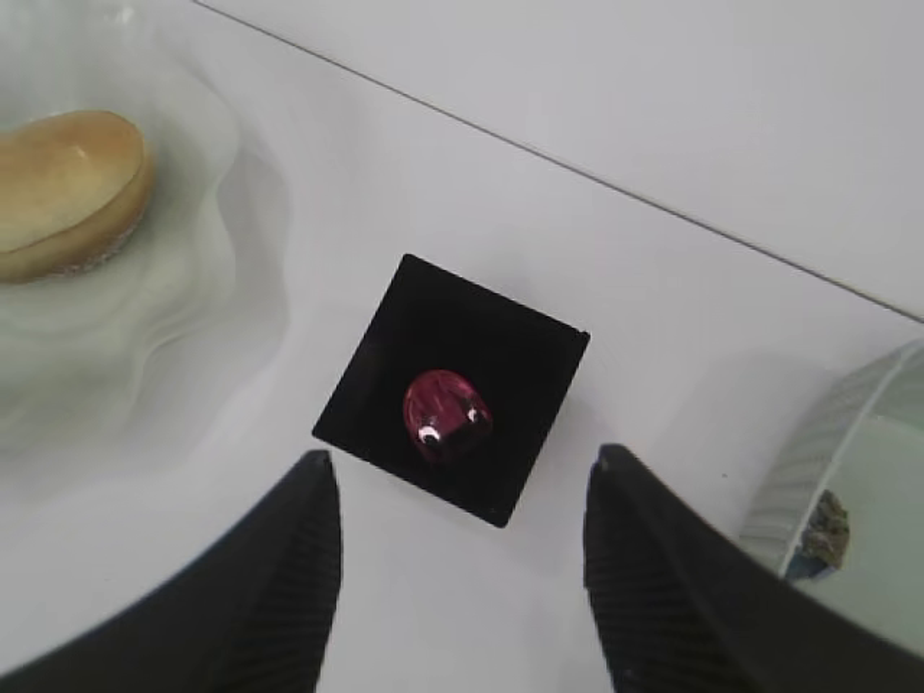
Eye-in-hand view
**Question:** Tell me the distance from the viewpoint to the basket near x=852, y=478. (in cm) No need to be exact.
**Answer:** 33 cm

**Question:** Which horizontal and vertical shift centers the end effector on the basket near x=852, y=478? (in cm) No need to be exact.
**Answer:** right: 19 cm, down: 13 cm

